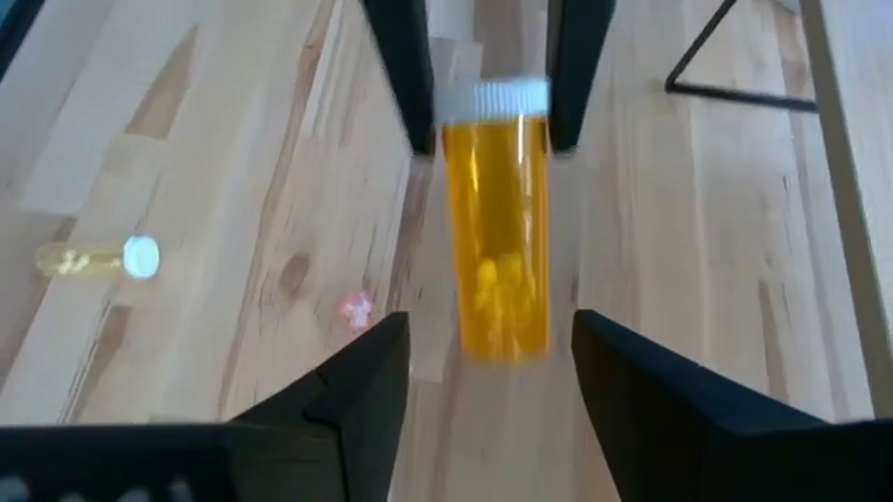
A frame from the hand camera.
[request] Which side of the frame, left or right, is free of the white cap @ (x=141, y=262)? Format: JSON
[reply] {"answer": "right"}
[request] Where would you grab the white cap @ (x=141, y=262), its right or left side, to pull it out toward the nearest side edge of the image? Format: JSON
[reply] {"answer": "left"}
